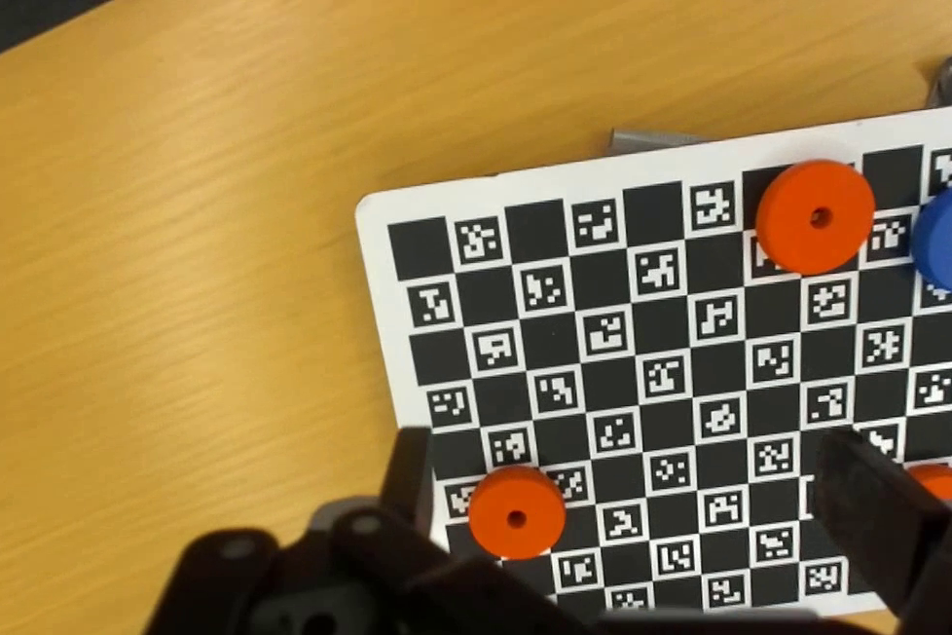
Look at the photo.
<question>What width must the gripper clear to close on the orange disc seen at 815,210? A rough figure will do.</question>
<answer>4 cm</answer>
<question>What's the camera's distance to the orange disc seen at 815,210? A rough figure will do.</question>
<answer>24 cm</answer>
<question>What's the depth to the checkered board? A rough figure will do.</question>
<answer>26 cm</answer>
